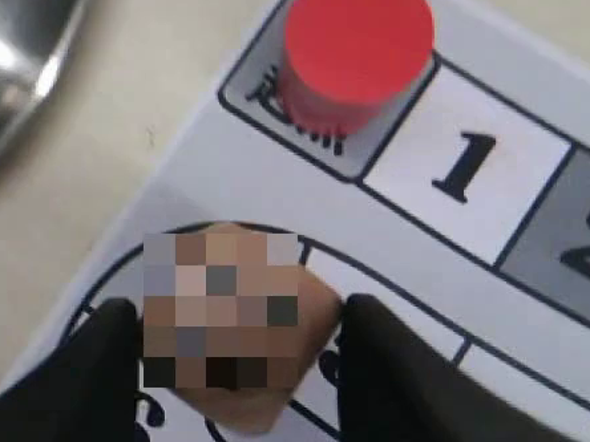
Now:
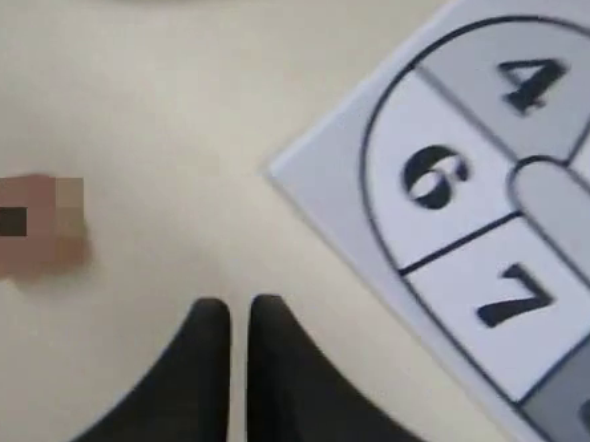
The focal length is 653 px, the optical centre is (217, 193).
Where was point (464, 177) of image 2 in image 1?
[160, 425]
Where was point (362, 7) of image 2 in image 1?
[15, 264]
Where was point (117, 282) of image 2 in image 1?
out of view
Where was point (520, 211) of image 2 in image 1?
out of view
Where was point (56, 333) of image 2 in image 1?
out of view
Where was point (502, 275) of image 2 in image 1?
out of view
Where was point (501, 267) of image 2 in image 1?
out of view
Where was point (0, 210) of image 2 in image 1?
out of view
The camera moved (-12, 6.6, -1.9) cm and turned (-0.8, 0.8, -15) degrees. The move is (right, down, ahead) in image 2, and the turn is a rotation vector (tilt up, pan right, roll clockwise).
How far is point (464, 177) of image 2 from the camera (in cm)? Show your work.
Same point in image 1: (160, 425)
Lens distortion: small
Corrected for the turn = (160, 425) rotated by (0.8, -0.8, 15) degrees = (94, 392)
Shift in x = 94 − 464 = -370 px
Pixels from centre = 94 − 217 = -123 px
Depth = (focal length × move right − pixels from centre × move ahead) / shift = (653 × (-12) − (-123) × (-1.9)) / (-370) = (-7836 − 233.7) / (-370) = -8069.7 / (-370) = 21.8 cm
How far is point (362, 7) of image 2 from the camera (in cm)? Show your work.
Same point in image 1: (15, 264)
Lens distortion: small
Corrected for the turn = (15, 264) rotated by (0.8, -0.8, 15) degrees = (-5, 199)
Shift in x = -5 − 362 = -367 px
Pixels from centre = -5 − 217 = -222 px
Depth = (focal length × move right − pixels from centre × move ahead) / shift = (653 × (-12) − (-222) × (-1.9)) / (-367) = (-7836 − 421.8) / (-367) = -8257.8 / (-367) = 22.5 cm
